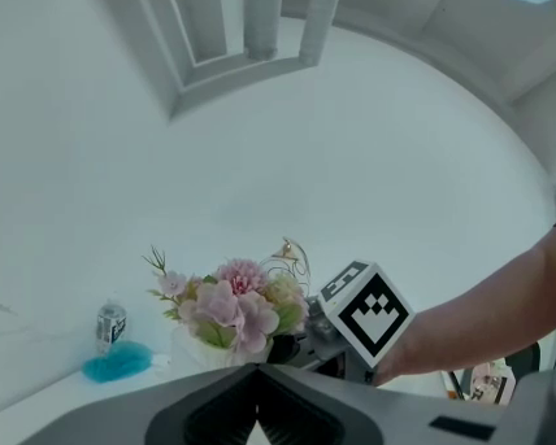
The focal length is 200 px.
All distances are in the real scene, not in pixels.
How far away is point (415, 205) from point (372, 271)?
661 mm

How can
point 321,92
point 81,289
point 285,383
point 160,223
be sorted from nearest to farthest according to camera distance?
point 285,383, point 81,289, point 160,223, point 321,92

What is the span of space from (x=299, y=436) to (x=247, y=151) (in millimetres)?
690

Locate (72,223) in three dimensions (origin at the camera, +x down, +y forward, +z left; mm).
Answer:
(-23, 292, 431)

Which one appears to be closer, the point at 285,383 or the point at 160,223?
the point at 285,383

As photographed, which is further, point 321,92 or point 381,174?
point 321,92

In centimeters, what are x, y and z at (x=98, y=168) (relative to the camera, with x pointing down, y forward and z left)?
(-15.4, 36.2, 41.6)

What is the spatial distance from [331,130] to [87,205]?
0.778 meters

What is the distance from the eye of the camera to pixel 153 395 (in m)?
0.050

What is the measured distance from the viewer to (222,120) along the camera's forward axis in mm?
680

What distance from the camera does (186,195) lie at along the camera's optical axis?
58.8 centimetres

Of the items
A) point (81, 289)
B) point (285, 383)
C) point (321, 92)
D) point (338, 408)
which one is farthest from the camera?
point (321, 92)

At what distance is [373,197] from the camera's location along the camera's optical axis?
25.58 inches

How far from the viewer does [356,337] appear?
14.1 cm

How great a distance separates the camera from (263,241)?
57.1 cm

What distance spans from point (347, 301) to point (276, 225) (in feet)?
1.463

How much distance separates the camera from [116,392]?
231mm

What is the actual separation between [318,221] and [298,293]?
1.560ft

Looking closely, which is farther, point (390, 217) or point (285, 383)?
point (390, 217)

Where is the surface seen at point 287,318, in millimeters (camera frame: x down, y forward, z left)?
(72, 137, -9)

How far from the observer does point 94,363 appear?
0.854 feet

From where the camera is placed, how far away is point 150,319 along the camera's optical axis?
438 mm

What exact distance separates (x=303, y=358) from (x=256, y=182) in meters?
0.540
